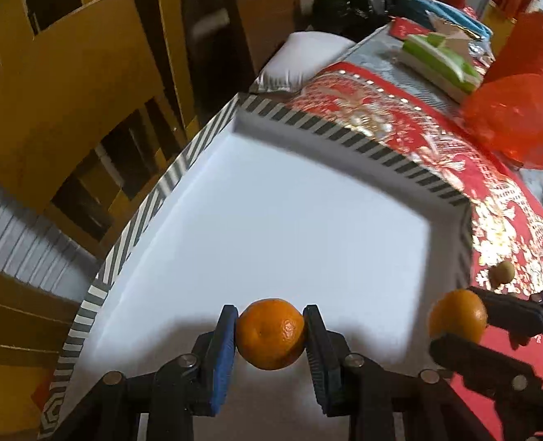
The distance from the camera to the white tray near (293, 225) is 183 millimetres.
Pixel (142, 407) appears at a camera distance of 56 millimetres.
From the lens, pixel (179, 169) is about 165 millimetres away.
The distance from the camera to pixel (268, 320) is 98 millimetres.
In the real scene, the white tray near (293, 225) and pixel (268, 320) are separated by 94 millimetres, point to point.
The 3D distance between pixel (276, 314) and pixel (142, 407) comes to 65 millimetres.
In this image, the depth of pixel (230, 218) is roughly 182 millimetres.
